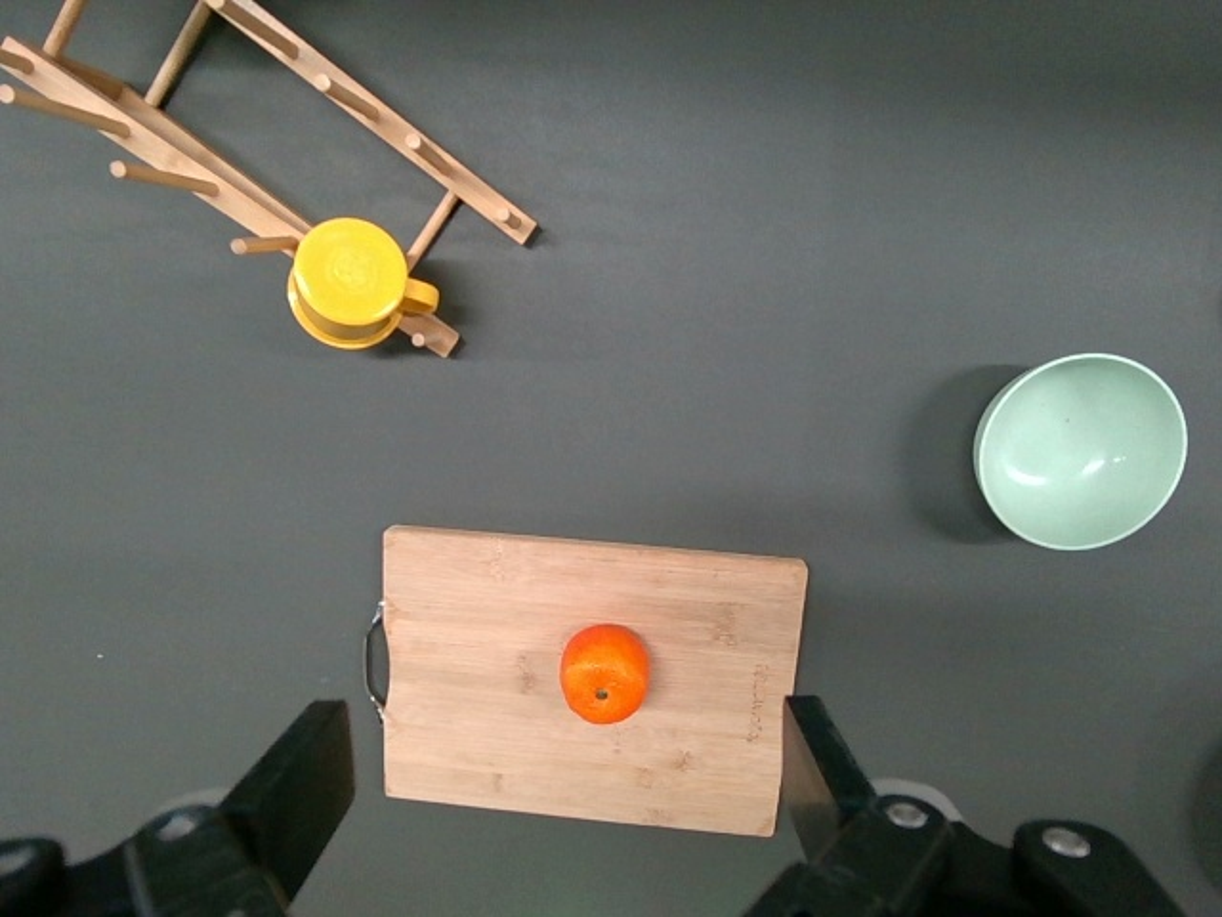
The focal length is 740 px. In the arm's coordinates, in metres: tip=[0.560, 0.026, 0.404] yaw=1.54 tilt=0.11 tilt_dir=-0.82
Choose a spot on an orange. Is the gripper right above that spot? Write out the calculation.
Orange: at (604, 663)
Going straight down, the gripper lands at: (646, 457)
Offset right in the image: about -0.030 m
Offset up in the image: about -0.141 m
Image right, in the arm's axes = (cos(yaw), sin(yaw)) = (cos(1.54), sin(1.54)) = (0.031, 1.000)
Image up, in the arm's axes = (-sin(yaw), cos(yaw)) = (-1.000, 0.031)
Move = offset right * image right + offset up * image up = -0.030 * (0.031, 1.000) + (-0.141) * (-1.000, 0.031) = (0.140, -0.034) m
New position = tip + move = (0.560, 0.026) + (0.140, -0.034) = (0.700, -0.008) m
Distance to move = sqrt(0.140^2 + (-0.034)^2) = 0.144 m
Lined up (within 0.02 m)? 0.144 >= 0.02, so no
